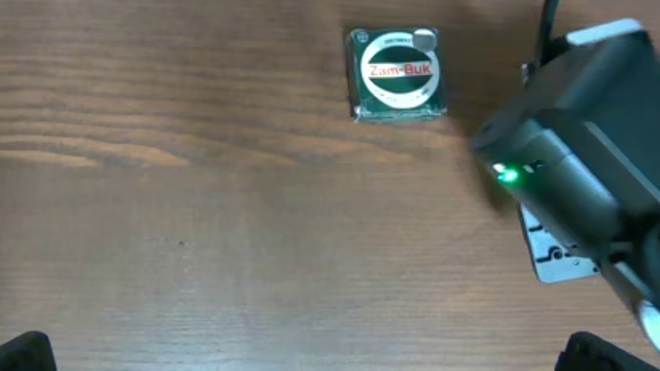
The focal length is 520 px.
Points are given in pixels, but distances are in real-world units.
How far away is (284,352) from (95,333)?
0.12m

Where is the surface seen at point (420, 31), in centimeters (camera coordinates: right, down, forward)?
(6.3, -11.0, 37.2)

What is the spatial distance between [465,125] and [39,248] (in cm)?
31.2

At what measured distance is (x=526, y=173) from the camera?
7.52 inches

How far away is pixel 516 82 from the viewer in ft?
1.33

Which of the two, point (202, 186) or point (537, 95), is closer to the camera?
point (537, 95)

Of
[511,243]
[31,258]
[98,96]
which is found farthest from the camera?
[511,243]

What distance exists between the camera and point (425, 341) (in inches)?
14.37

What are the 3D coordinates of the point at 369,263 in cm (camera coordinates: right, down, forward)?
(2.7, 5.4, 36.7)

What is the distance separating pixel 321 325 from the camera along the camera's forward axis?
1.168 ft

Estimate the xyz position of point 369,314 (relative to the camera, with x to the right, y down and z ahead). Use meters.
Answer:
(0.026, 0.089, 0.362)

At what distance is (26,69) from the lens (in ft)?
1.15

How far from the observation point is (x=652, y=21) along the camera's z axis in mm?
431

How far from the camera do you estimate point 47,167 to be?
34.4cm

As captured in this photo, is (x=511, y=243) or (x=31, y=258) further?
(x=511, y=243)

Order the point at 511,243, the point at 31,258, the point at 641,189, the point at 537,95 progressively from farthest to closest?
the point at 511,243 → the point at 31,258 → the point at 537,95 → the point at 641,189

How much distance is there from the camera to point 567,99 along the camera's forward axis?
172 mm

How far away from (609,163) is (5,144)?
0.36 metres

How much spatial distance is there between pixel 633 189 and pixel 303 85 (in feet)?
0.82

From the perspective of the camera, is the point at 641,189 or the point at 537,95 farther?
the point at 537,95

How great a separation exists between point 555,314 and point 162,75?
1.080 ft

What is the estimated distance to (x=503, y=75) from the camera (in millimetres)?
404

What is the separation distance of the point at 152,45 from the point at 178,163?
8.9cm
